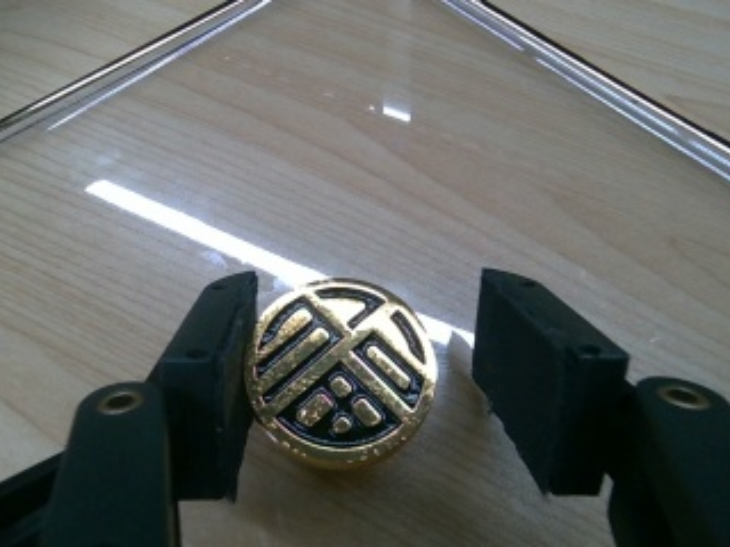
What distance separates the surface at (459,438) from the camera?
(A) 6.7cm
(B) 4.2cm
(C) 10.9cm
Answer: (C)
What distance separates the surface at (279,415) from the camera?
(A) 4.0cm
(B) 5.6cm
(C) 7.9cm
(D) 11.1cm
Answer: (C)
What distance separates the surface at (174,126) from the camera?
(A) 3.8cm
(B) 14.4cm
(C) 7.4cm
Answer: (B)
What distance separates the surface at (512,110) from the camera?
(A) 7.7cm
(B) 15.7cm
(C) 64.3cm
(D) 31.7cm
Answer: (B)
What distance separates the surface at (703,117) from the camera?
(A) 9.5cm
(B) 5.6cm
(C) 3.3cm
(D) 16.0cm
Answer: (D)
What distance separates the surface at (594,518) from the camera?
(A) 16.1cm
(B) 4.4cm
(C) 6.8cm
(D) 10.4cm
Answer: (D)
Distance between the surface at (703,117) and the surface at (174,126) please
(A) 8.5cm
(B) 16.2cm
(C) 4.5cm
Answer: (B)
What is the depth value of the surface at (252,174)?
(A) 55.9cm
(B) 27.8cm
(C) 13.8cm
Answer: (C)
